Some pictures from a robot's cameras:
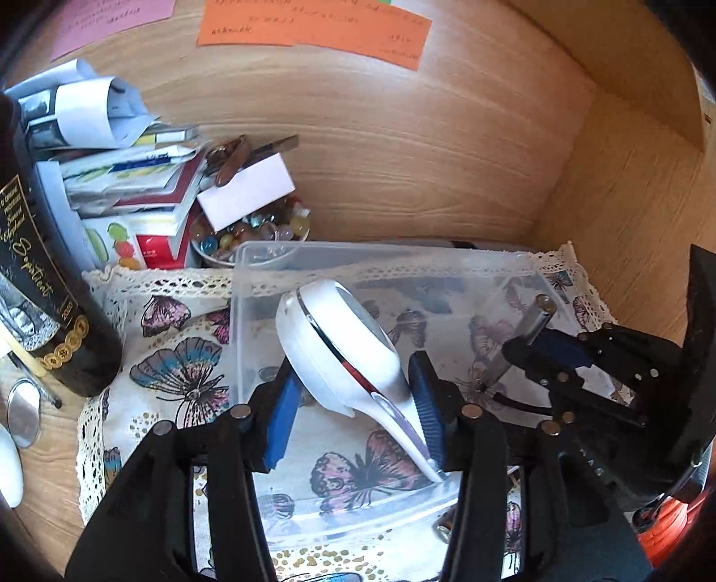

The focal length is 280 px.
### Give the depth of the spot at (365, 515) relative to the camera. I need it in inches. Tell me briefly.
The spot at (365, 515) sits 4.8 inches from the camera.

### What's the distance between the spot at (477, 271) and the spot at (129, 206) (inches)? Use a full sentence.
The distance of the spot at (477, 271) from the spot at (129, 206) is about 13.9 inches.

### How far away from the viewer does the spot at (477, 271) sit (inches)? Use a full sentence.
Measured from the camera, the spot at (477, 271) is 12.5 inches away.

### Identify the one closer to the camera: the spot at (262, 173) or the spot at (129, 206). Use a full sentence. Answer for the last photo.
From the camera's viewpoint, the closer of the spot at (262, 173) and the spot at (129, 206) is the spot at (129, 206).

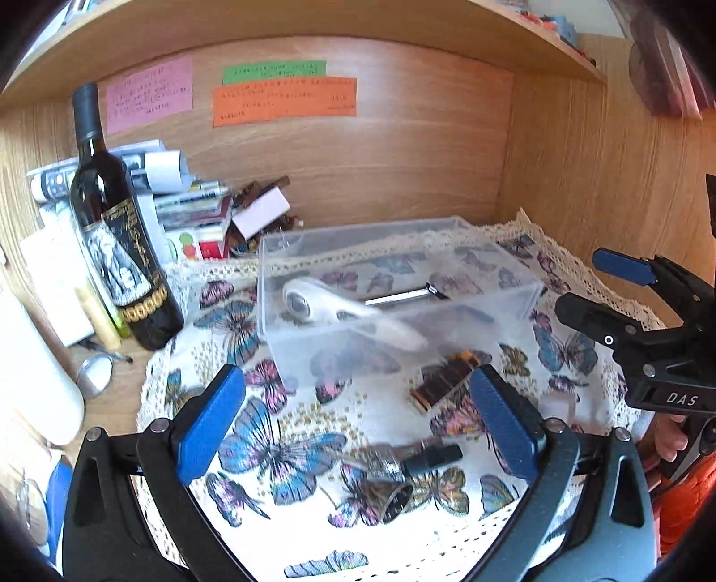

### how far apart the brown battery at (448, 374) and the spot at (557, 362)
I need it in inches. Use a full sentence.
A straight line from the brown battery at (448, 374) to the spot at (557, 362) would be 5.5 inches long.

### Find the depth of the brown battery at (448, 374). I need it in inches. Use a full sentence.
In camera coordinates, the brown battery at (448, 374) has a depth of 8.7 inches.

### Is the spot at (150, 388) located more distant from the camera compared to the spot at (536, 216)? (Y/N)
N

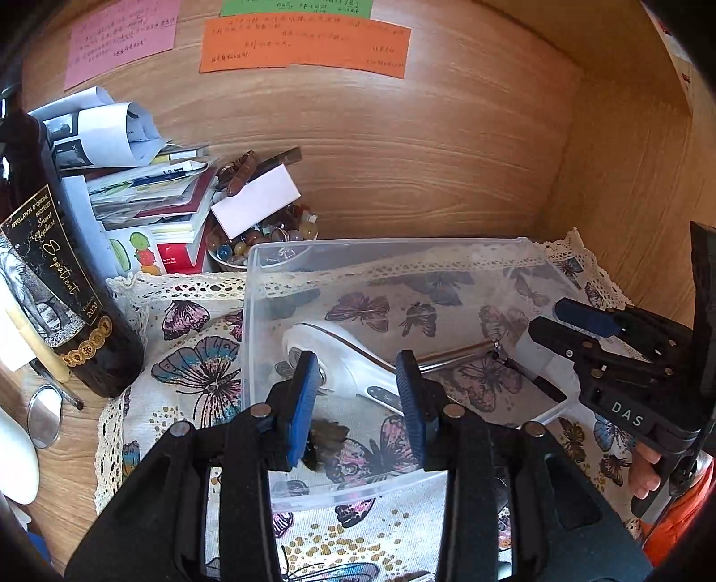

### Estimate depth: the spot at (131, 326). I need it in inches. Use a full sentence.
The distance from the camera to the spot at (131, 326) is 6.9 inches.

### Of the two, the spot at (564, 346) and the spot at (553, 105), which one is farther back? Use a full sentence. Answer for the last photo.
Of the spot at (564, 346) and the spot at (553, 105), the one with the larger depth is the spot at (553, 105).

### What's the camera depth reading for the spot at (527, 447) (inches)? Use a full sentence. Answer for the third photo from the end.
Measured from the camera, the spot at (527, 447) is 2.4 inches away.

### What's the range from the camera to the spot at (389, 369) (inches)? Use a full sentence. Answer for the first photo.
Measured from the camera, the spot at (389, 369) is 3.7 inches away.

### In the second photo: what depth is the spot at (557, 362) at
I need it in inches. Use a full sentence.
From where the picture was taken, the spot at (557, 362) is about 9.2 inches away.

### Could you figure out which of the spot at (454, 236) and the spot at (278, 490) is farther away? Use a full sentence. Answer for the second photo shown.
Between the spot at (454, 236) and the spot at (278, 490), the greater distance from the camera belongs to the spot at (454, 236).

